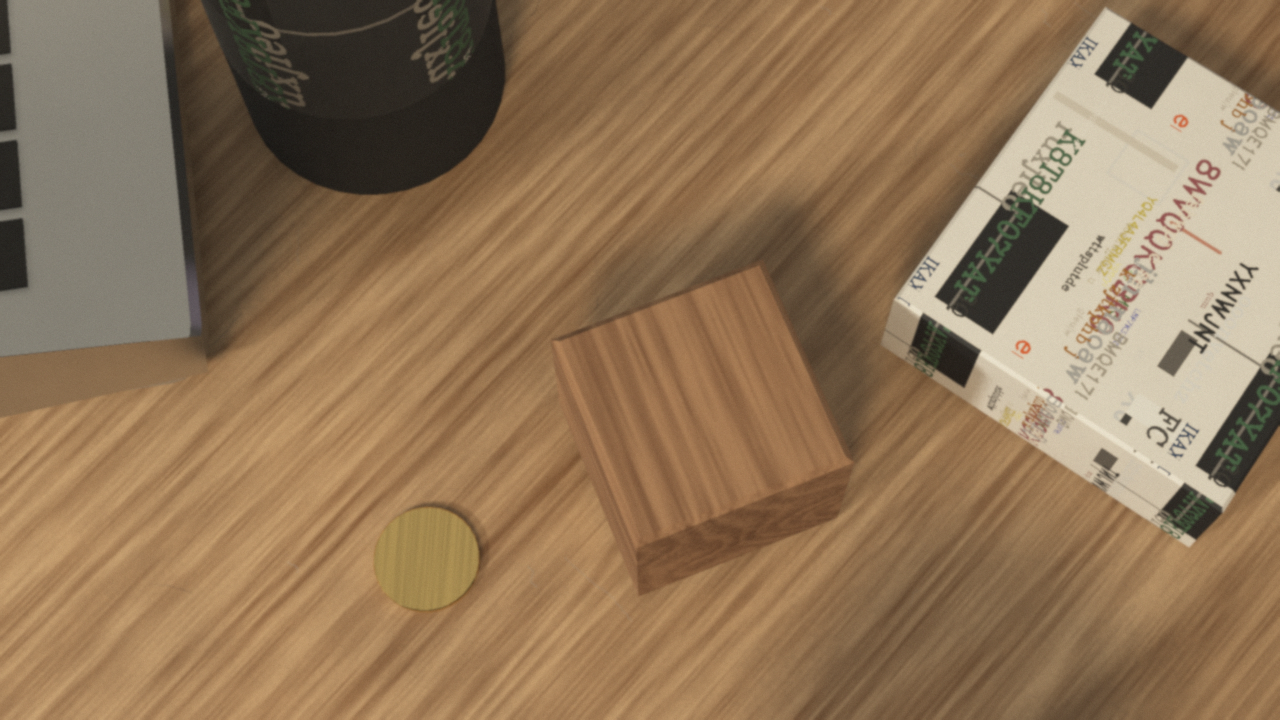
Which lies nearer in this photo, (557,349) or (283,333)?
(557,349)

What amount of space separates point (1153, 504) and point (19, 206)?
0.827 feet

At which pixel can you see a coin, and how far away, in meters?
(426, 559), 0.450 meters

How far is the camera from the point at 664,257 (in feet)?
1.554

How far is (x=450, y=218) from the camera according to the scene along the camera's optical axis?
1.566ft

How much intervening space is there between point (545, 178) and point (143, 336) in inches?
3.76

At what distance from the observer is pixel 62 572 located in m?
0.452

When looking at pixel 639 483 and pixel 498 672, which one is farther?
pixel 498 672

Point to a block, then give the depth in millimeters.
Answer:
(701, 426), 413 millimeters

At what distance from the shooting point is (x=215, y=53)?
49.1 centimetres

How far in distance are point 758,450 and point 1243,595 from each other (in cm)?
11.5

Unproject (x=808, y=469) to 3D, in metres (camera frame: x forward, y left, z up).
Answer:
(0.410, -0.033, -0.021)

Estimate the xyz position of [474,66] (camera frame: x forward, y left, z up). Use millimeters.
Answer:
(452, 35, 62)

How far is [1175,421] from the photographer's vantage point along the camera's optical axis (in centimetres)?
42.9

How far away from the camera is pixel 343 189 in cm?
47.8

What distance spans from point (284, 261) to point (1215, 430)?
204mm

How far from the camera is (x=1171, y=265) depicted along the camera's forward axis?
44.0cm

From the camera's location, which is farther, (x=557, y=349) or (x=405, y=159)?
(x=405, y=159)

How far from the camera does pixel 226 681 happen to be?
444mm
